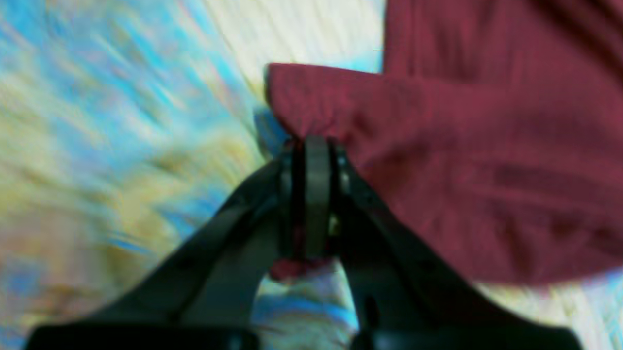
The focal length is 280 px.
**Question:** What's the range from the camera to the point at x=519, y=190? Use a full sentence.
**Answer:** Measured from the camera, the point at x=519, y=190 is 13.5 centimetres away.

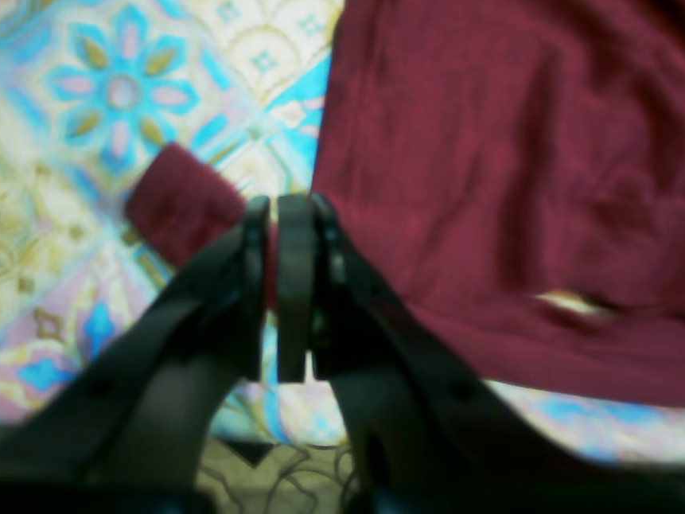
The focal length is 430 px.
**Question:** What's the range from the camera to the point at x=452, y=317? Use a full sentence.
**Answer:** Measured from the camera, the point at x=452, y=317 is 20.6 centimetres away.

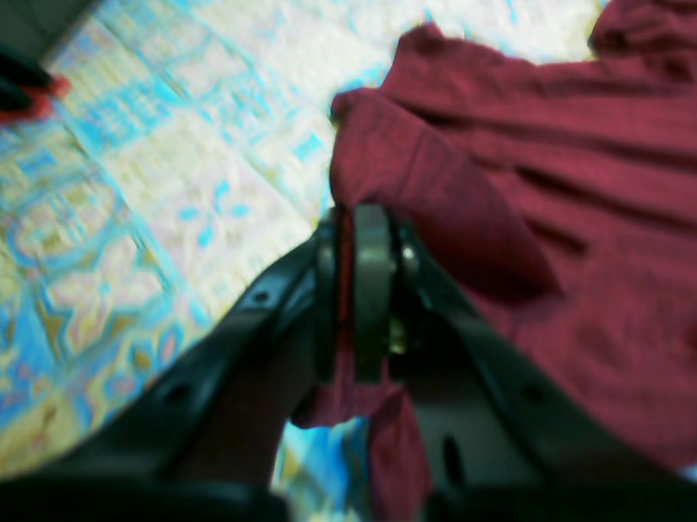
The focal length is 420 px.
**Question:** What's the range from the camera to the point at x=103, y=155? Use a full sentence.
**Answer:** Measured from the camera, the point at x=103, y=155 is 37.2 centimetres away.

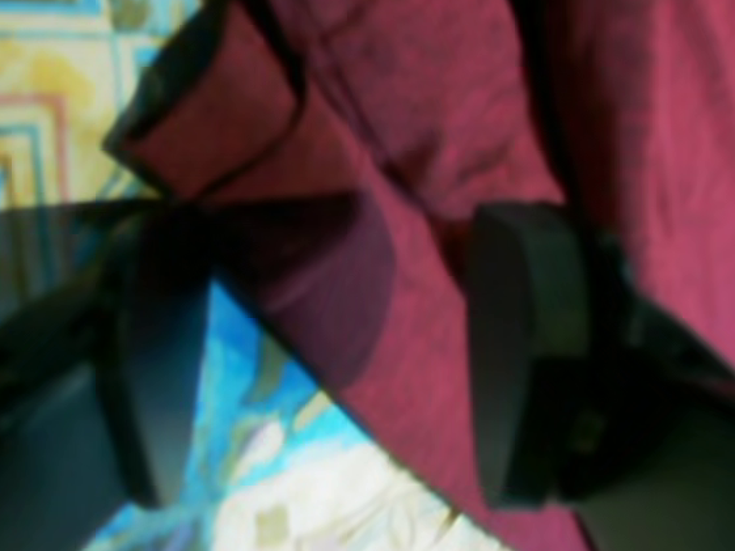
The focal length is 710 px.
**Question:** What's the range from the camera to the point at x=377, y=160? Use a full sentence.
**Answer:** Measured from the camera, the point at x=377, y=160 is 13.8 centimetres away.

